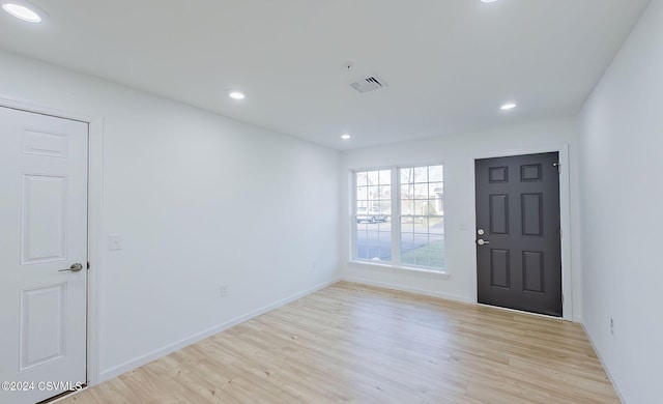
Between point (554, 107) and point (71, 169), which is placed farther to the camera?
point (554, 107)

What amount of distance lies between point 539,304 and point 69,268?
5.06 m

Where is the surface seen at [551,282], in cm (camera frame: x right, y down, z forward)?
(282, 103, 361)

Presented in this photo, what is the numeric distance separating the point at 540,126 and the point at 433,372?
328cm

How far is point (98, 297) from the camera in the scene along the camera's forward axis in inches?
92.0

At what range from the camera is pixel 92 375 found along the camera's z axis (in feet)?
7.52

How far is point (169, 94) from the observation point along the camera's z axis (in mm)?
2742

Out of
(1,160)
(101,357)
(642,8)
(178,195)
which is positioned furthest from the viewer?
(178,195)

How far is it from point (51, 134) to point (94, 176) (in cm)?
40

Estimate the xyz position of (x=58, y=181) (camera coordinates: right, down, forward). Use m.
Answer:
(-2.11, -0.16, 2.18)

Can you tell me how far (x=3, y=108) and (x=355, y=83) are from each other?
2.57 meters

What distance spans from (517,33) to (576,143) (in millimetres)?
2476

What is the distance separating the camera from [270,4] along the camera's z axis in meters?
1.54

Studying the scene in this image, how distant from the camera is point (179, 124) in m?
2.94

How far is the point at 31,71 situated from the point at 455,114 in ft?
12.8

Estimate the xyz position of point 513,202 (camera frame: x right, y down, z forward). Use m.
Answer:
(2.49, 0.01, 3.87)

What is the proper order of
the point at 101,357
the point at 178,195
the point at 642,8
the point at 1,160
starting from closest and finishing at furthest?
the point at 642,8, the point at 1,160, the point at 101,357, the point at 178,195

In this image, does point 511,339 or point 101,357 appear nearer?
point 101,357

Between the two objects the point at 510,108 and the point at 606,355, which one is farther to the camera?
the point at 510,108

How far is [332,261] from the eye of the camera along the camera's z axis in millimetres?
5270

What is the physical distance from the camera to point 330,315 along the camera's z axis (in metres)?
3.74

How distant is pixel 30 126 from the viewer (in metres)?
2.06

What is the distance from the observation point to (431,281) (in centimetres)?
447
